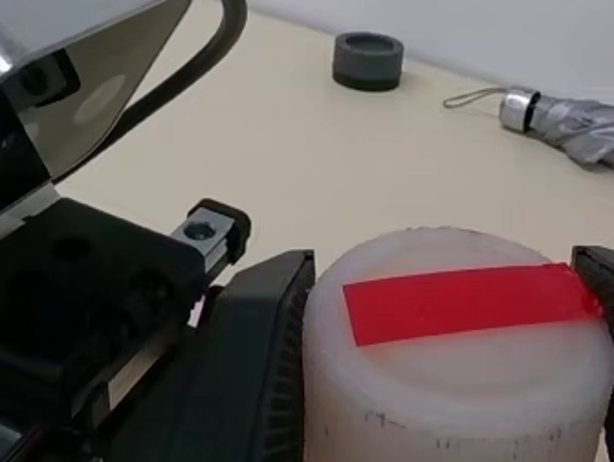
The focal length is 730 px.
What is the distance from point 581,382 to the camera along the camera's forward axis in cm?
7.9

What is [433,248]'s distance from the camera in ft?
0.319

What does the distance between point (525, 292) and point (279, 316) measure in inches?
1.23

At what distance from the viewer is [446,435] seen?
7.6cm

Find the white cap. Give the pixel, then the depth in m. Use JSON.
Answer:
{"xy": [457, 396], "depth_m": 0.077}

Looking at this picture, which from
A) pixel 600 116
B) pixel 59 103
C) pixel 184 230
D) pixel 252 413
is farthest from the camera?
pixel 600 116

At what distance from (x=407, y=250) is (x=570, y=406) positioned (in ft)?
0.099

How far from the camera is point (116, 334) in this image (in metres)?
0.122

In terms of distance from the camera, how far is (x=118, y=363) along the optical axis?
0.392 ft

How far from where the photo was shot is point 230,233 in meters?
0.148

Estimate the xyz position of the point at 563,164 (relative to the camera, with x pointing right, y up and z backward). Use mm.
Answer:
(201, 52, -550)

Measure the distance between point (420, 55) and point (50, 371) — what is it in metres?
0.639

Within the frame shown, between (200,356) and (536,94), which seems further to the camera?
(536,94)

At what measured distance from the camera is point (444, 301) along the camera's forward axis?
0.289ft

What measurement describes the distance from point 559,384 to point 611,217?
0.449 m

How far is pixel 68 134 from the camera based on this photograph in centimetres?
12.3

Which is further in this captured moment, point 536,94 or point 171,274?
point 536,94

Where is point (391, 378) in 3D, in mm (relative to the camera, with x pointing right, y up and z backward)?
(9, -16, -80)
